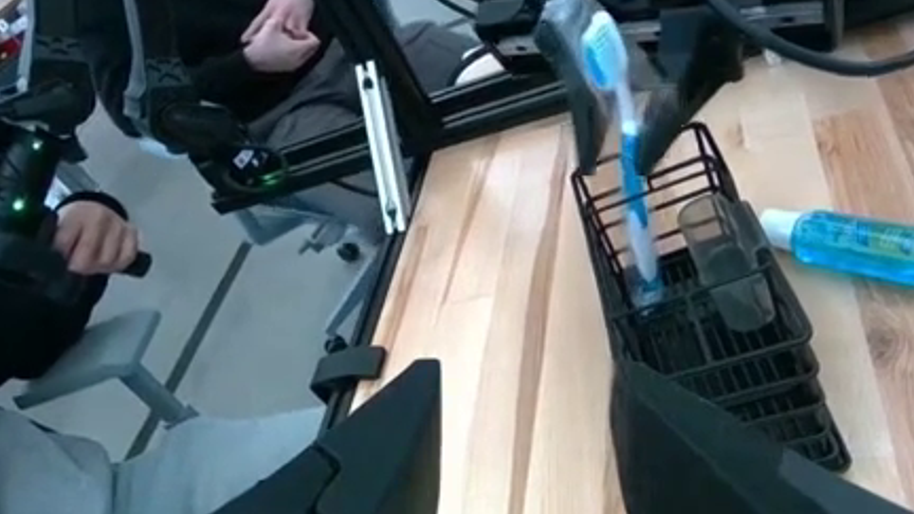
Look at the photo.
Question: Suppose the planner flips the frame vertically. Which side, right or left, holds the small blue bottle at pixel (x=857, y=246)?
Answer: Right

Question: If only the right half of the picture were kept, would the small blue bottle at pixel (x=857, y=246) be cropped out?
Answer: No

